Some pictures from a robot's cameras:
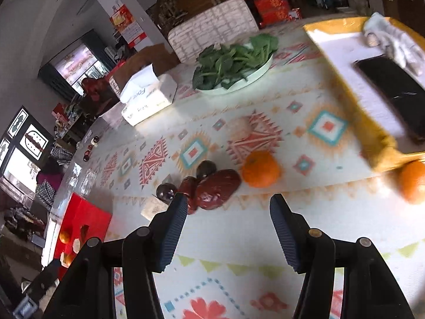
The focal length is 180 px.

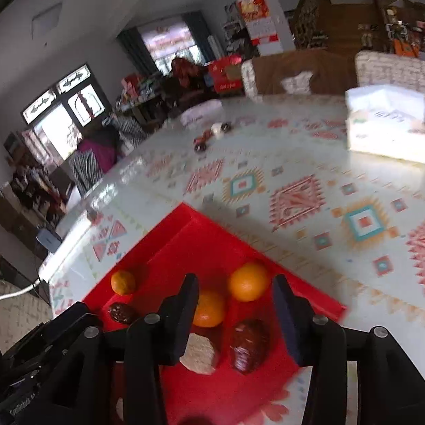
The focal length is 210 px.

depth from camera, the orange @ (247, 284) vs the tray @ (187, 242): closer
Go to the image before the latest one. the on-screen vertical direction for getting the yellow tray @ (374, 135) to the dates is down
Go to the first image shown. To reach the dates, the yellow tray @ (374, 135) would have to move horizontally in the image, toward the left.
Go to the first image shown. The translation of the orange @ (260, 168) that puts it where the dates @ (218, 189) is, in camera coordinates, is 3.8 cm to the left, 2.1 cm down and 1.1 cm forward.
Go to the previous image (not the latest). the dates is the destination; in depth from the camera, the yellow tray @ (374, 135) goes farther
